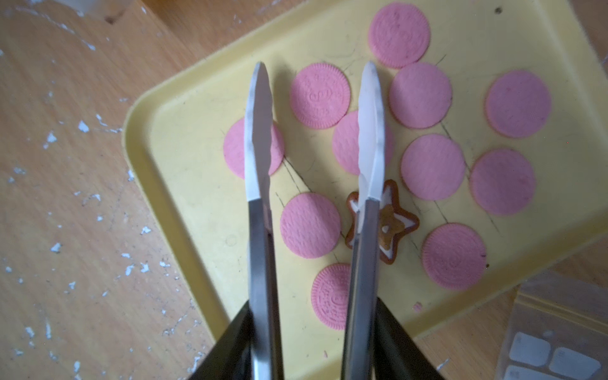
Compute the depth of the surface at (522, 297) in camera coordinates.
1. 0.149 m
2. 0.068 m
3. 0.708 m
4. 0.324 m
1
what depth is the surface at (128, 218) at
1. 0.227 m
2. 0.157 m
2
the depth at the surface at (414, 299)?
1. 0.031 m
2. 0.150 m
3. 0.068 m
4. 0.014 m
2
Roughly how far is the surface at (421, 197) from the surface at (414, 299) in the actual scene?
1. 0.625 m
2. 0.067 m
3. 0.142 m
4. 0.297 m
2
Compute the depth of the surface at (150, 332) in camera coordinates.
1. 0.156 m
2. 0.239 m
1
